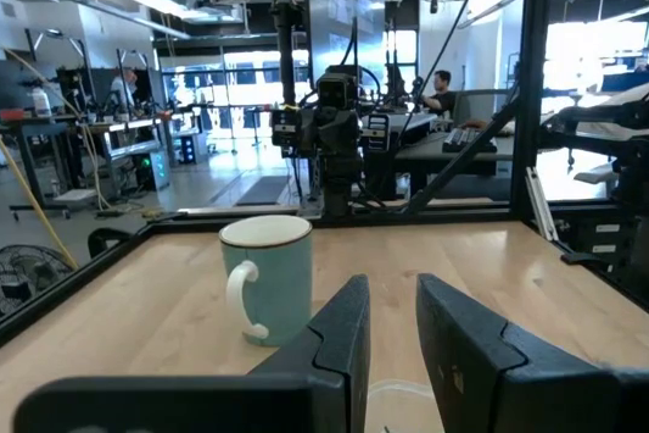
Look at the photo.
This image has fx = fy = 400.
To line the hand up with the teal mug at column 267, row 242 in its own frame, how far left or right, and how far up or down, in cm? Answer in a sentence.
You'd move 9.2 centimeters left and 9.3 centimeters down.
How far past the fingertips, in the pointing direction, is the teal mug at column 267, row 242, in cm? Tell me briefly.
Something like 24.5 centimeters.
